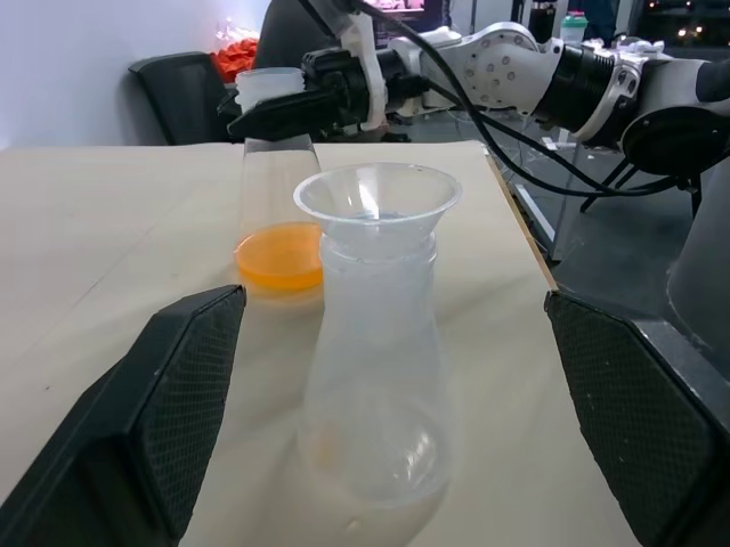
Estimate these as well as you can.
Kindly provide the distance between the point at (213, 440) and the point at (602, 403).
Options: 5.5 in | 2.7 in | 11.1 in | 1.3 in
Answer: 2.7 in
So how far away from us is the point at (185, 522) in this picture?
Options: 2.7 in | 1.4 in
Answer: 2.7 in
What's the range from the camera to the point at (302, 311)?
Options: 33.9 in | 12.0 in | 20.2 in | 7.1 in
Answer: 12.0 in
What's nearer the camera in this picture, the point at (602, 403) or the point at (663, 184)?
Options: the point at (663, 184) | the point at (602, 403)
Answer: the point at (602, 403)
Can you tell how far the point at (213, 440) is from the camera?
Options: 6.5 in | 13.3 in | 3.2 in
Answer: 3.2 in
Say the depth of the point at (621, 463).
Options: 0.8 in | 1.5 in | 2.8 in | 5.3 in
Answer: 2.8 in
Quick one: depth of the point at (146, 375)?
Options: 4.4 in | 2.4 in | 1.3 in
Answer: 2.4 in
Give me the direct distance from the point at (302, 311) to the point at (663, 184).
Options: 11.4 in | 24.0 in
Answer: 11.4 in
